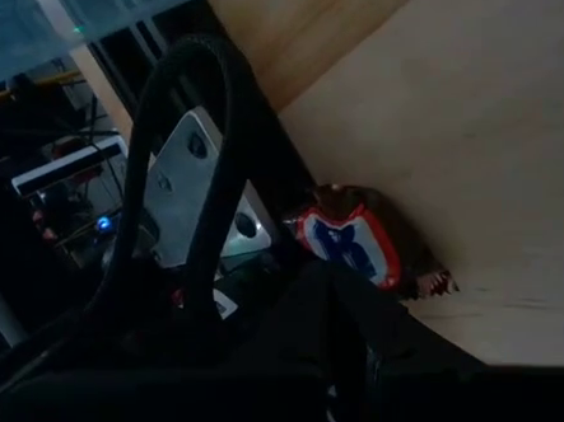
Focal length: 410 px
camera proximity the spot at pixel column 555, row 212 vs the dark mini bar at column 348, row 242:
The spot at pixel column 555, row 212
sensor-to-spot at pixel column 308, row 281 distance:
4 inches
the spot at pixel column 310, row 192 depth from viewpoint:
5 inches
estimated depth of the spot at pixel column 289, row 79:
4 inches
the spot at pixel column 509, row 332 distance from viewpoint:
4 inches
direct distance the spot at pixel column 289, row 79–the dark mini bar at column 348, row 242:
2 inches
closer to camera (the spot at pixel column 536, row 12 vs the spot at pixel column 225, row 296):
The spot at pixel column 536, row 12
